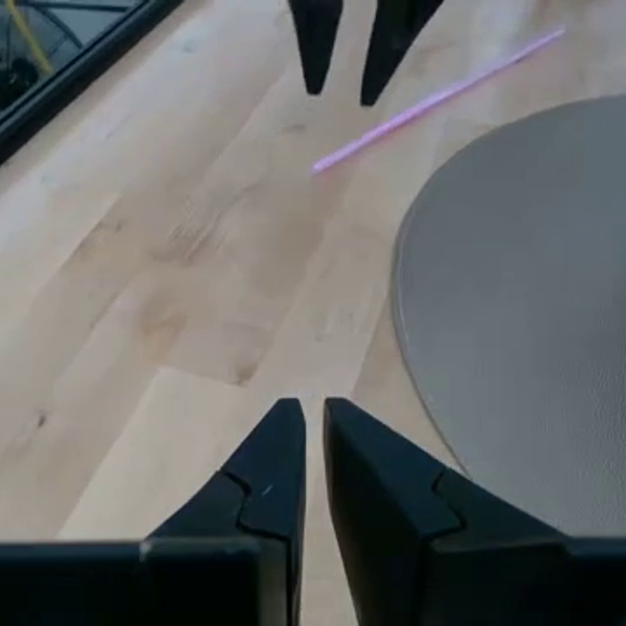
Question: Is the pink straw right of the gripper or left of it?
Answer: From what I can see, right.

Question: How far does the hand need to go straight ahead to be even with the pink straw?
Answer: Approximately 34.9 centimeters.

